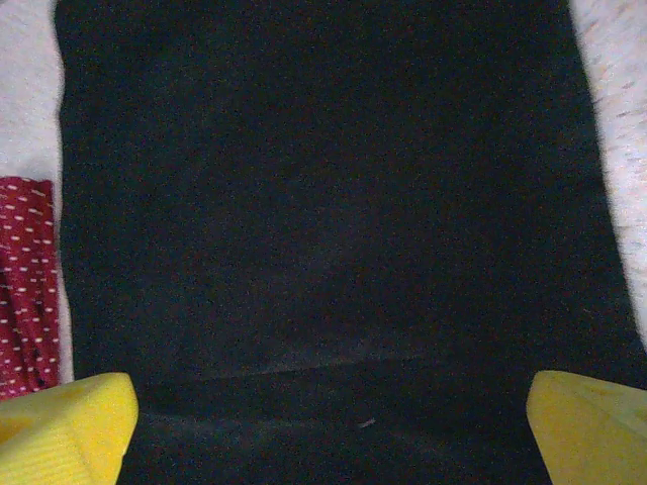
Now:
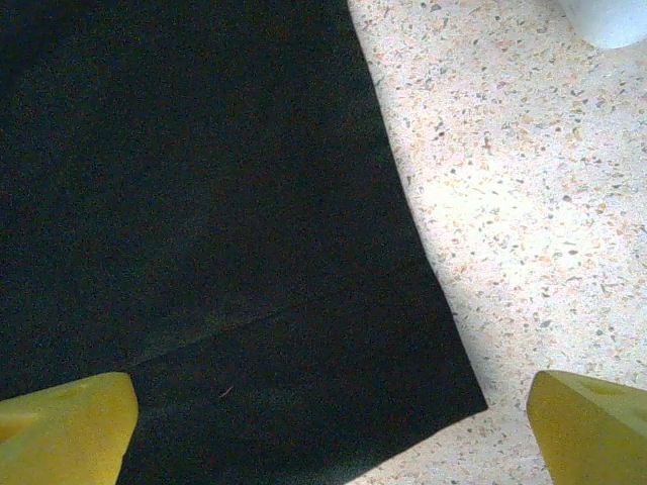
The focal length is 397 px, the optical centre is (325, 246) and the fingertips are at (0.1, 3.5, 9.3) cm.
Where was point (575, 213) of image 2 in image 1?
out of view
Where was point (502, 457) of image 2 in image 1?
out of view
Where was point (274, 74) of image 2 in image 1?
[465, 86]
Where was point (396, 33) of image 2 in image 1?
[630, 41]
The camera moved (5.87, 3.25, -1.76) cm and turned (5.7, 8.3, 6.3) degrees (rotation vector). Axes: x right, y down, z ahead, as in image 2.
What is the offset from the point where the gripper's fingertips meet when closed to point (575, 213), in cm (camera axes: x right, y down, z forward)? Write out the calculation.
Same point in image 1: out of view, so can't triangulate
Estimated depth ~ 17.6 cm
Right of the camera = (x - centre x) * depth / focal length = (575 - 325) * 17.6 / 397 = 11.1 cm
Down from the camera = (y - centre y) * depth / focal length = (213 - 246) * 17.6 / 397 = -1.5 cm
Offset = (right, down, depth) - fingertips = (11.1, -1.5, 17.6) - (0.1, 3.5, 9.3) = (11.0, -5.0, 8.3) cm
Is that point where the fingertips would close? no
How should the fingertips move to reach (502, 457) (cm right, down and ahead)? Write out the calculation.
Same point in image 1: out of view, so can't triangulate
Estimated depth ~ 17.6 cm
Right of the camera ~ 8.0 cm
Down from the camera ~ 9.5 cm
Offset = (right, down, depth) - fingertips = (8.0, 9.5, 17.6) - (0.1, 3.5, 9.3) = (7.9, 6.0, 8.3) cm
Is that point where the fingertips would close? no
